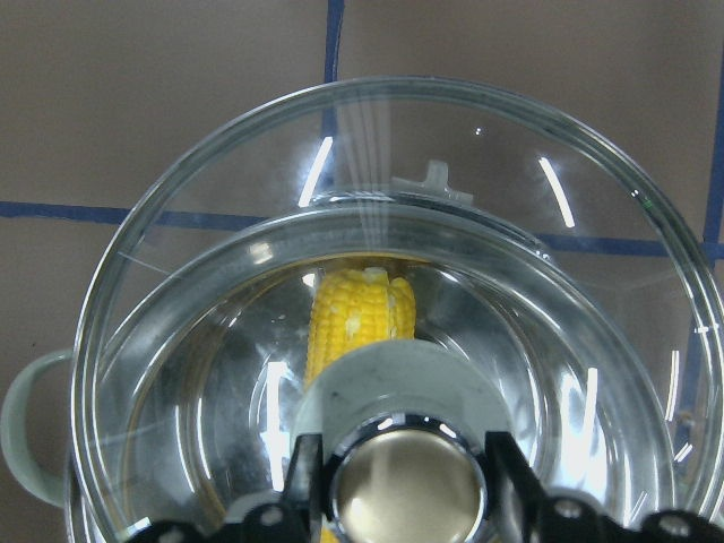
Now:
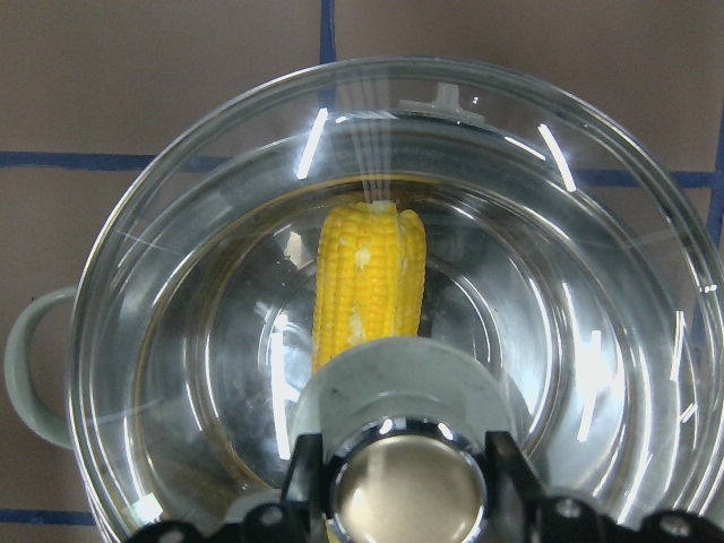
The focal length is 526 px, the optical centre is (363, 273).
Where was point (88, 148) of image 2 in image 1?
[97, 203]
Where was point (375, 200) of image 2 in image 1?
[367, 267]
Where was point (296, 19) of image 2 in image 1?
[300, 88]
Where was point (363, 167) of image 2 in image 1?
[357, 245]
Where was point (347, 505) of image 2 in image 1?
moved
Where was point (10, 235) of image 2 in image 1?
[17, 284]
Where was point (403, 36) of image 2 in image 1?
[401, 106]
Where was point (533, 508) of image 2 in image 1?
on the gripper
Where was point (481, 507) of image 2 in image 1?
moved
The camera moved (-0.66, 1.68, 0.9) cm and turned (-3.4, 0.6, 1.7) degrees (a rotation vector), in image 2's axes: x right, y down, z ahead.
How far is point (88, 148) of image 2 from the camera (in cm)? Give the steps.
Same point in image 1: (97, 203)
Lens distortion: small
Corrected for the turn = (97, 203) rotated by (3.4, -0.6, -1.7) degrees = (85, 179)
Disparity in y = 179 - 148 = 31 px
Pixels from centre = 179 - 273 = -94 px
Depth = (focal length * move down - pixels from centre * move ahead) / disparity = (526 * 1.68 - (-94) * 0.9) / 31 = (883.68 - (-84.6)) / 31 = 968.28 / 31 = 31.2 cm
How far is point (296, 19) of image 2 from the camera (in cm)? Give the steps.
Same point in image 1: (300, 88)
Lens distortion: small
Corrected for the turn = (300, 88) rotated by (3.4, -0.6, -1.7) degrees = (287, 54)
Disparity in y = 54 - 19 = 35 px
Pixels from centre = 54 - 273 = -219 px
Depth = (focal length * move down - pixels from centre * move ahead) / disparity = (526 * 1.68 - (-219) * 0.9) / 35 = (883.68 - (-197.1)) / 35 = 1080.78 / 35 = 30.9 cm
